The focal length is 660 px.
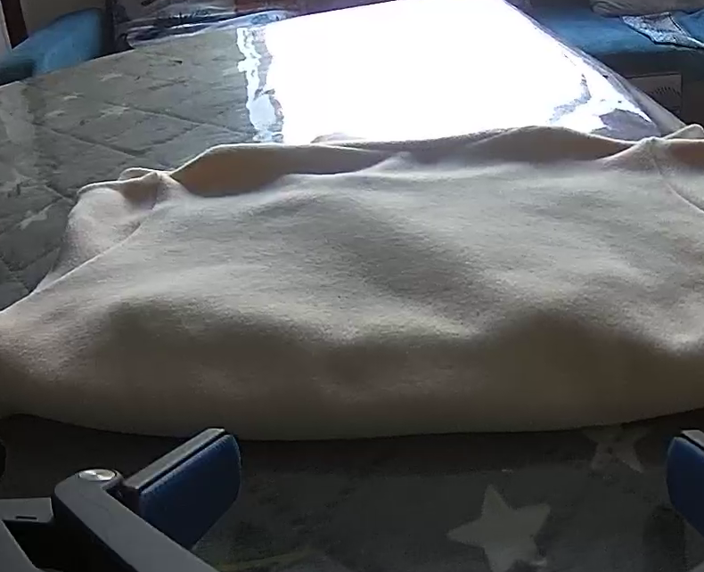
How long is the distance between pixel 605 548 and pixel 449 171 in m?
0.162

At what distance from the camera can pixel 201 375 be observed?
0.591 feet

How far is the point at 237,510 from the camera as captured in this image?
0.534 ft

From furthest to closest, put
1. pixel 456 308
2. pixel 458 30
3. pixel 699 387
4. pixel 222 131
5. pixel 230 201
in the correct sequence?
1. pixel 458 30
2. pixel 222 131
3. pixel 230 201
4. pixel 456 308
5. pixel 699 387

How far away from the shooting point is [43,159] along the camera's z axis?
40.8 cm

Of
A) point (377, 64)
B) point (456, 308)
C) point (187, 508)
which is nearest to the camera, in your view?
point (187, 508)

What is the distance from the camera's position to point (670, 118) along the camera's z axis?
324 millimetres

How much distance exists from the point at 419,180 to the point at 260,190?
65mm

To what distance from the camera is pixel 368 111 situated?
0.384 m

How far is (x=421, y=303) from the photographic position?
189mm

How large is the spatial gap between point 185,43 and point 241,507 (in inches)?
22.37

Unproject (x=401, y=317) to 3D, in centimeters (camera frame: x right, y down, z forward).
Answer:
(1.4, 0.9, 18.4)

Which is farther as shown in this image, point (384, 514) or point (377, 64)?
point (377, 64)

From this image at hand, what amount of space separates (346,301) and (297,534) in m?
0.070

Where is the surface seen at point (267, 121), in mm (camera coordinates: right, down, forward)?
(-53, -99, 392)

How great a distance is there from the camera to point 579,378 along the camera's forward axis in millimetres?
162

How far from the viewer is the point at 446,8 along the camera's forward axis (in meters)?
0.597

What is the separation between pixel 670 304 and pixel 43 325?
0.191 metres

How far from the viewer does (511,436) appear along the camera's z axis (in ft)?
0.557

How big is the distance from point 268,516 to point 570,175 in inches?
6.62

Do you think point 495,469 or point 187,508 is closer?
point 187,508

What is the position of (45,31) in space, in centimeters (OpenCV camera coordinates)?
(-91.7, -72.2, 168.3)

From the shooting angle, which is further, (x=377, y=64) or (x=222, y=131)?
(x=377, y=64)
